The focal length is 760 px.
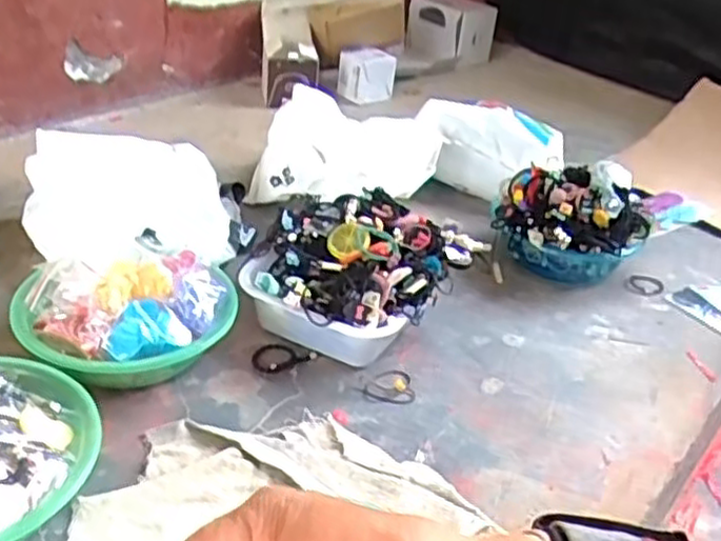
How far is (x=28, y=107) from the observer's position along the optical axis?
1.434 meters

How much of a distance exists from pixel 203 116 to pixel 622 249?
0.992 m

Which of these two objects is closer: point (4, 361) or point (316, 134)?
point (4, 361)

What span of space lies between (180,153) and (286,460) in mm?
605

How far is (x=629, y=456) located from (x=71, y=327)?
0.618 meters

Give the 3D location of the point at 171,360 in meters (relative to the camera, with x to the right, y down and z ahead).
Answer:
(-0.202, 0.096, 0.810)

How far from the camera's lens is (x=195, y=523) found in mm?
701

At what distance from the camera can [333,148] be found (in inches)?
47.99

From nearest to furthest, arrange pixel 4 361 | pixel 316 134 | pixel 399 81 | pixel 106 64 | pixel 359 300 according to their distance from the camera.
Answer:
pixel 4 361 → pixel 359 300 → pixel 316 134 → pixel 106 64 → pixel 399 81

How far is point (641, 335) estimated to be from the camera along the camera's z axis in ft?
3.429

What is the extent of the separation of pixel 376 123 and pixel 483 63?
107.6 centimetres

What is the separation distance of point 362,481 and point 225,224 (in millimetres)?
509

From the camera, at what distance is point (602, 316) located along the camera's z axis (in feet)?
3.526

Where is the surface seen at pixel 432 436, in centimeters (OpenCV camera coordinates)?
(7.8, 18.1, 83.1)

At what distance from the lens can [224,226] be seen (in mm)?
1127

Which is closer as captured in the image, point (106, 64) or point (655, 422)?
point (655, 422)

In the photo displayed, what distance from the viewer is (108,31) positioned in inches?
59.59

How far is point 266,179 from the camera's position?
4.135 feet

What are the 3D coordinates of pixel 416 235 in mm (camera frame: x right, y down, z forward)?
(72, -46, 981)

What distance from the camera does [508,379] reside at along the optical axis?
93.0cm

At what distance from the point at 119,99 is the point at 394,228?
0.901 m

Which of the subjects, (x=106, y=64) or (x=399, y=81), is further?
(x=399, y=81)

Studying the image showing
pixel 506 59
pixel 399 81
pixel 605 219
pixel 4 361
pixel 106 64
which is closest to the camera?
pixel 4 361
